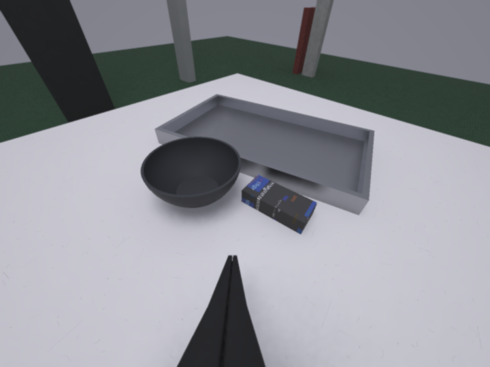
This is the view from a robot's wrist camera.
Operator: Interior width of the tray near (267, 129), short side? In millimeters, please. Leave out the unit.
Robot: 190
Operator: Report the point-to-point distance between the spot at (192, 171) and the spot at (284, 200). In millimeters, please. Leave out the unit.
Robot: 149
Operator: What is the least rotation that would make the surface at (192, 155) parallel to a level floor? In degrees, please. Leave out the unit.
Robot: 60
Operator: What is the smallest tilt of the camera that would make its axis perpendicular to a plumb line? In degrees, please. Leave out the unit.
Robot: 43
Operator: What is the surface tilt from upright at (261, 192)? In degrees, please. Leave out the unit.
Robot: 90
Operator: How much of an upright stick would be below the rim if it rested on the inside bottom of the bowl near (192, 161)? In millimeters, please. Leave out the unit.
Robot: 51
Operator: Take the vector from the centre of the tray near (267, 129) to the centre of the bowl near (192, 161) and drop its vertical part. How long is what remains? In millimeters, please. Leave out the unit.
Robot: 177
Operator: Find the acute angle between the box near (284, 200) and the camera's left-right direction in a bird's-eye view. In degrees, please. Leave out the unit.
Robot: 35
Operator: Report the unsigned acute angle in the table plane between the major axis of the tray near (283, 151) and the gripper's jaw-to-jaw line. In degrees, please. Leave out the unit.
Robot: 27
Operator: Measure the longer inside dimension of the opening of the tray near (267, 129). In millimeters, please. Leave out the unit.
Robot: 346
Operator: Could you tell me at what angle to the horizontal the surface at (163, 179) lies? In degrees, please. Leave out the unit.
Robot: 54
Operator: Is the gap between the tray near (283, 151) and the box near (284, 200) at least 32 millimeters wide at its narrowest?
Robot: no
